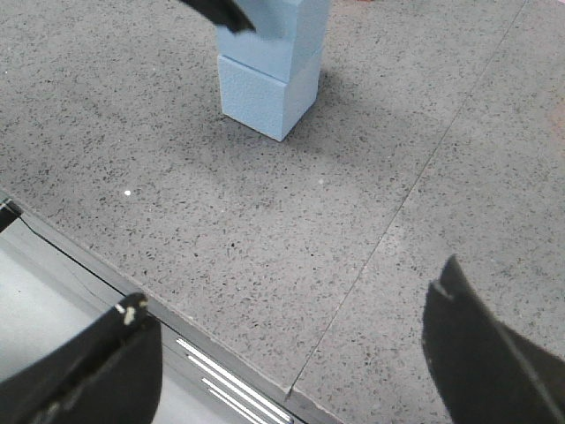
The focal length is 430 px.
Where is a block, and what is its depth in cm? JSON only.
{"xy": [266, 103], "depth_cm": 33.2}
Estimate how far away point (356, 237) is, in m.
0.315
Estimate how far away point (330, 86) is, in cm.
39.8
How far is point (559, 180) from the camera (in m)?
0.347
